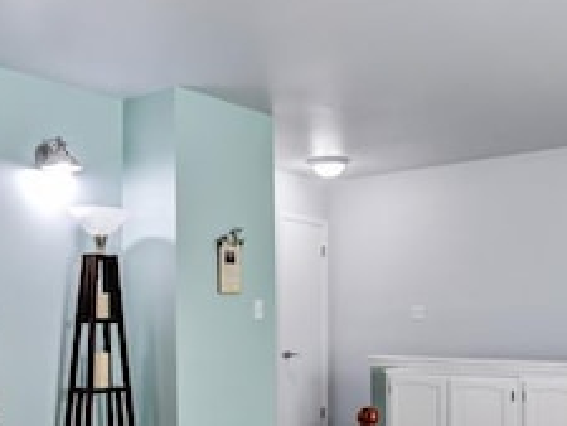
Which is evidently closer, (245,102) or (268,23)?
(268,23)

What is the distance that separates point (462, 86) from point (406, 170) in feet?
7.42

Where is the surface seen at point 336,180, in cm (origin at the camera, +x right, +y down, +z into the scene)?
(47, -27, 689)

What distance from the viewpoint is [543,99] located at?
4510 mm

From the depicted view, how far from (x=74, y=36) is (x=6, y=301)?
131 cm

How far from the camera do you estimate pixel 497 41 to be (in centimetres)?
357

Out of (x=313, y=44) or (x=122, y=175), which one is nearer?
(x=313, y=44)

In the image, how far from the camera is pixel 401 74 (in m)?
3.98

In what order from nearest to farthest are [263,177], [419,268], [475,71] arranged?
[475,71] → [263,177] → [419,268]

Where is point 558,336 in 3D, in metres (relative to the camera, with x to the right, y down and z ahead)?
(2.05, 0.94, 5.64)

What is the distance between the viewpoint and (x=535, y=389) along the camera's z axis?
15.4ft

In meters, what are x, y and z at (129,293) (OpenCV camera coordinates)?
(-0.86, 0.46, 4.20)

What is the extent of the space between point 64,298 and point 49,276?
0.15 metres

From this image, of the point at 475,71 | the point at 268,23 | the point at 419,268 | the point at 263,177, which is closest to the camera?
the point at 268,23

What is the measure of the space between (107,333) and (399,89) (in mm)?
2052

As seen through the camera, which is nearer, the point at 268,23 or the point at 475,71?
the point at 268,23

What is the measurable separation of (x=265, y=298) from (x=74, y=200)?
130cm

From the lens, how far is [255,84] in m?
4.13

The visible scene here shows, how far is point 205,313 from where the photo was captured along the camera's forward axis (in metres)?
4.20

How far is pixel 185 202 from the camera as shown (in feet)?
13.7

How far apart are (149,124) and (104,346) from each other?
1247mm

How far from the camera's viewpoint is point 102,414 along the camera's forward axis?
399 centimetres

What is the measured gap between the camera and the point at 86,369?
12.9 feet
